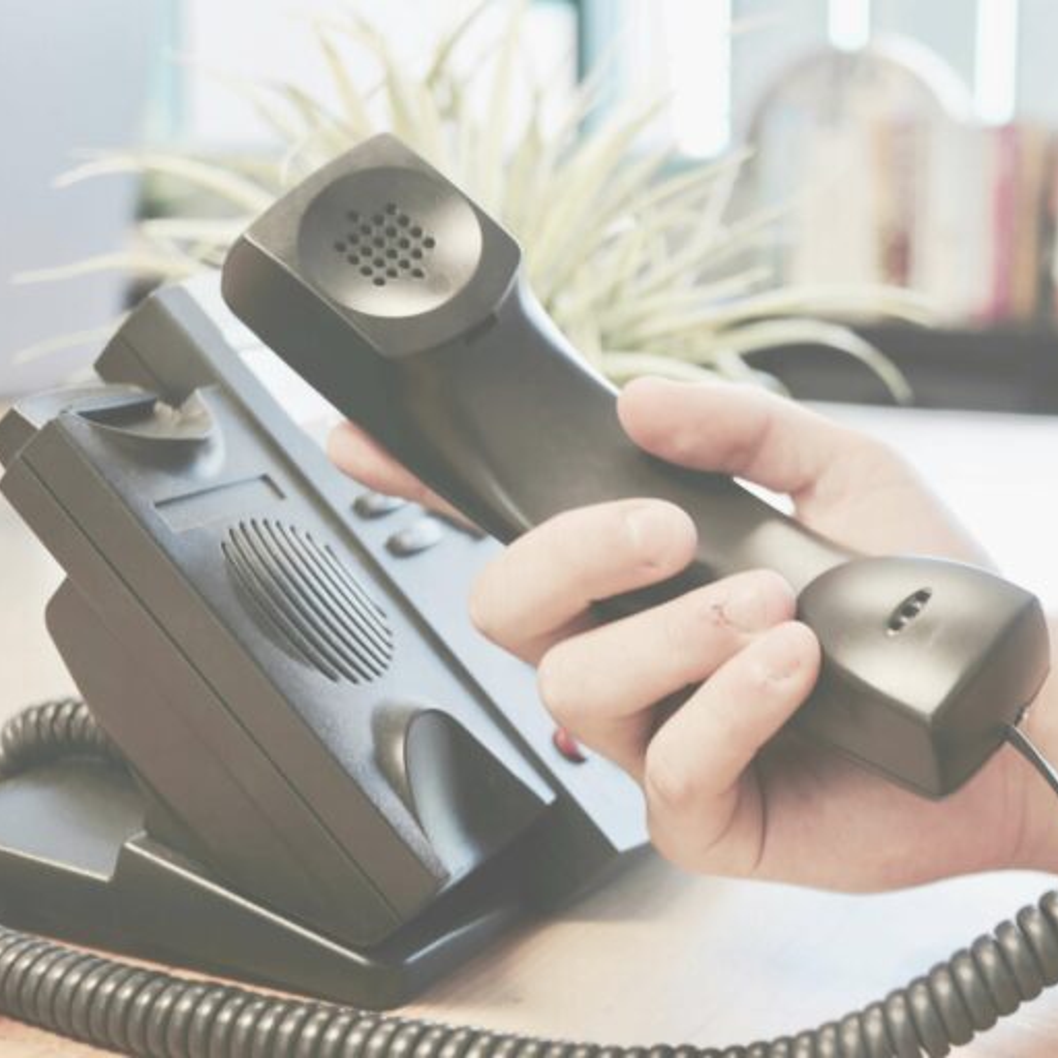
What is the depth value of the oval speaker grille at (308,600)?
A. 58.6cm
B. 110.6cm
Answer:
A
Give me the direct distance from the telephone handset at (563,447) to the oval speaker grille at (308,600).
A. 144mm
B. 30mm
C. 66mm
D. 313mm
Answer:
C
